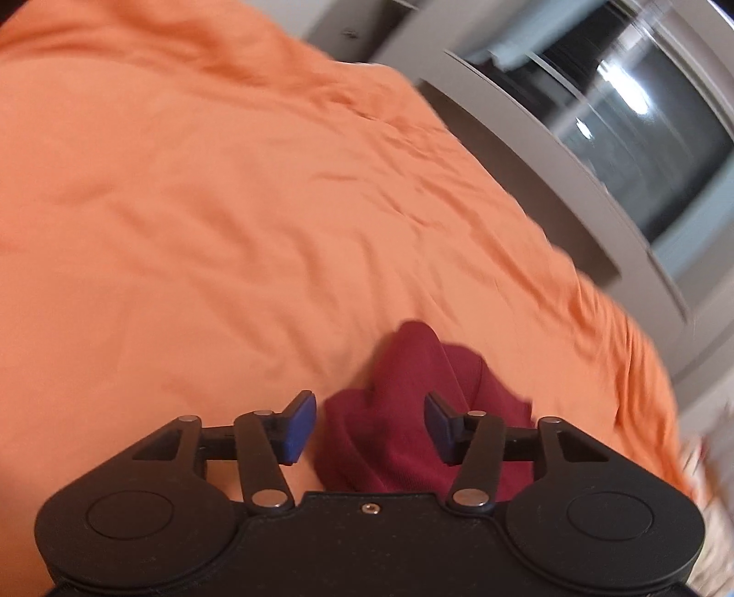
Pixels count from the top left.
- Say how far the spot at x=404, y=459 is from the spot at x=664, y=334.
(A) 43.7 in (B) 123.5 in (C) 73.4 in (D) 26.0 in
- C
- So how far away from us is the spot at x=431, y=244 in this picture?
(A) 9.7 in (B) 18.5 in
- B
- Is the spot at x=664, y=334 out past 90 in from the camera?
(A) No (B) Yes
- A
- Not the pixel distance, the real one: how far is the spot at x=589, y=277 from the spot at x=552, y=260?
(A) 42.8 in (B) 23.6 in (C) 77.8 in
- A
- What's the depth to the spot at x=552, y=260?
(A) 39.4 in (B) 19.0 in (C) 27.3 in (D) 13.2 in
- C
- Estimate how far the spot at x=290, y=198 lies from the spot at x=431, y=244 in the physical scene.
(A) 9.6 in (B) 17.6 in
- A
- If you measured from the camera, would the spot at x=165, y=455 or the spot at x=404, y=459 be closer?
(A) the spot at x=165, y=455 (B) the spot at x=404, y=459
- A
